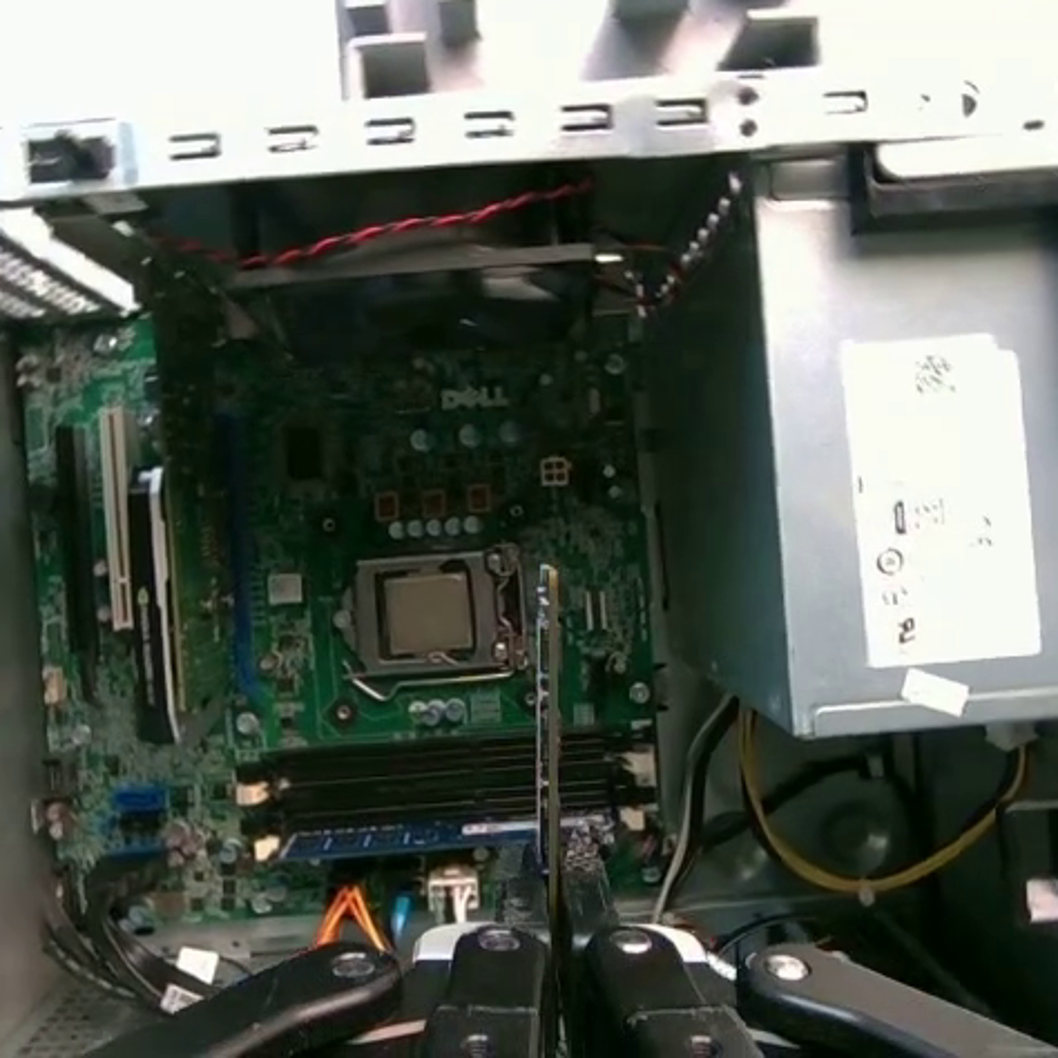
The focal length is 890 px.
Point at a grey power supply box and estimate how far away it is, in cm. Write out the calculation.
Pixel: (885, 472)
Edges: (865, 236), (901, 728)
Span in the image = √((901 − 865)² + (728 − 236)²) = 493 px
Physical span ≈ 11.9 cm
Distance = focal length × physical span ÷ span in the image = 890 × 11.9 ÷ 493 = 21.5 cm
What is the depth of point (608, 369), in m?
0.353
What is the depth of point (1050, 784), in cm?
26.1
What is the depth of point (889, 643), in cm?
21.3
